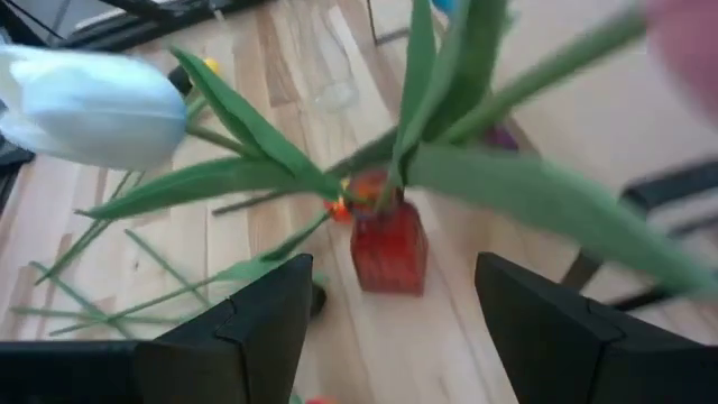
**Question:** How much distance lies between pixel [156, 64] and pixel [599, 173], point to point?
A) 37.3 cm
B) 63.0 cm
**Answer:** B)

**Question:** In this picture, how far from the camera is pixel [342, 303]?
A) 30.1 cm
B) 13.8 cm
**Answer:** A)

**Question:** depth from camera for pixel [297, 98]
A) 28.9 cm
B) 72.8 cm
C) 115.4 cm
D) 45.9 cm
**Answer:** D)

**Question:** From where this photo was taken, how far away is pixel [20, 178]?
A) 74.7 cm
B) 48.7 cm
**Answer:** B)

